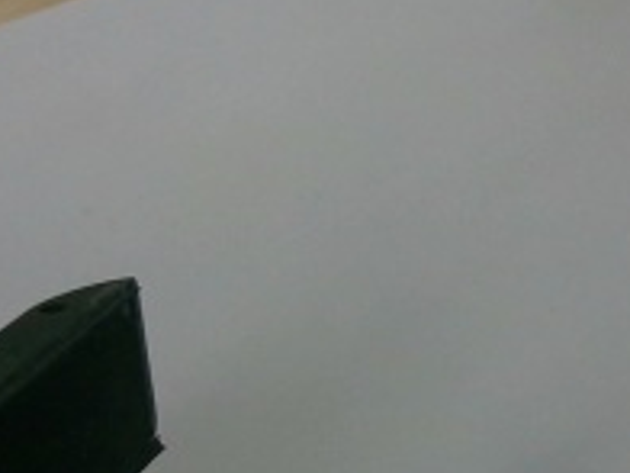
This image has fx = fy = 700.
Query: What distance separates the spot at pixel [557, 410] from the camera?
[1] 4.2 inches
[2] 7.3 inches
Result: 2
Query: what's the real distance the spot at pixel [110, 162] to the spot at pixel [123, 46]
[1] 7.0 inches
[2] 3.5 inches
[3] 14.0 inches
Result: 2
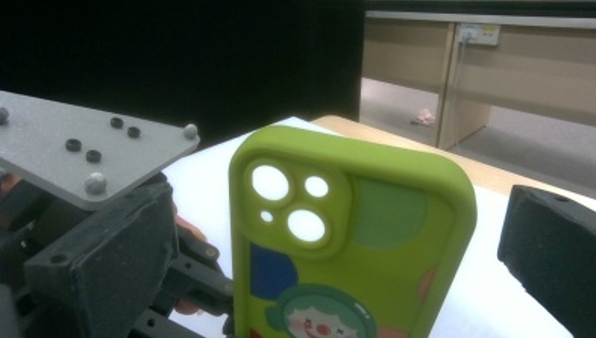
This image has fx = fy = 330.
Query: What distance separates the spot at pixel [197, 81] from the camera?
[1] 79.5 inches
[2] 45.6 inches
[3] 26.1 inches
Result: 2
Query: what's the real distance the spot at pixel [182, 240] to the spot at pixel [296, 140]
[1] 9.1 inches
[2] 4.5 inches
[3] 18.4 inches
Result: 2
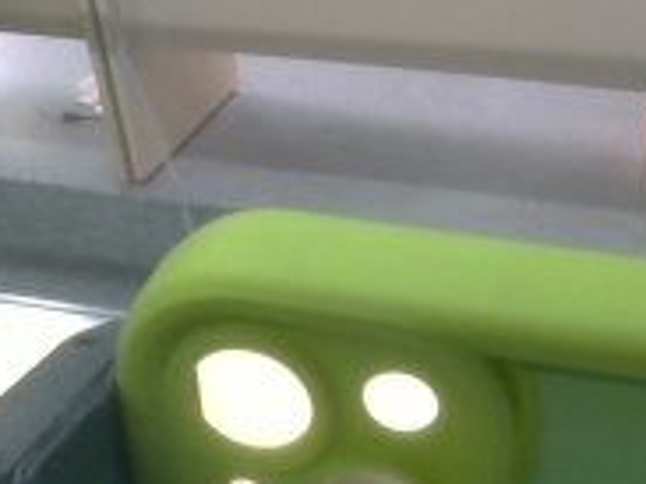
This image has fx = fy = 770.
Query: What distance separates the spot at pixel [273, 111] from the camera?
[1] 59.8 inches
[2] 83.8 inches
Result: 2
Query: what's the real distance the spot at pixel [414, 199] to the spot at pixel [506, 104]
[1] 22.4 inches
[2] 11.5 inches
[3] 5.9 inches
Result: 1
